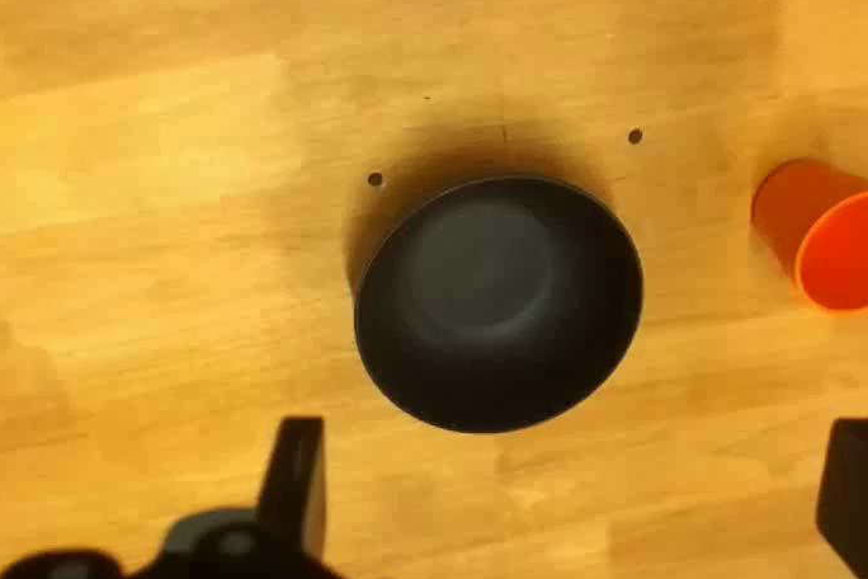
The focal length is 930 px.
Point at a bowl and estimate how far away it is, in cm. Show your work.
Location: (500, 306)
Opposite edges: (354, 304), (641, 304)
Size in the image = 641 − 354 = 287 px
True size ≈ 17.4 cm
Depth = focal length × true size / size in the image = 930 × 17.4 / 287 = 56.4 cm
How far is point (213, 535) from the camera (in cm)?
11.5
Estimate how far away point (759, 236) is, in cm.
60.6
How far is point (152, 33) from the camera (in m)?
0.51
